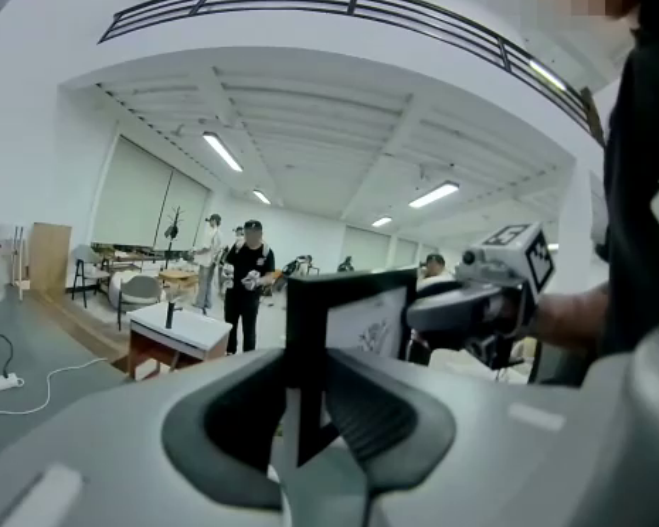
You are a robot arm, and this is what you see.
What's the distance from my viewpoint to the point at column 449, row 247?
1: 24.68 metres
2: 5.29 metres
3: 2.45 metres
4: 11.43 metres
2
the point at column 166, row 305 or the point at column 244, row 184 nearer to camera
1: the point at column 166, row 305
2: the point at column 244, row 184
1
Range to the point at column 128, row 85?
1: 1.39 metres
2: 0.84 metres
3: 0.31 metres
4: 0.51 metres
1
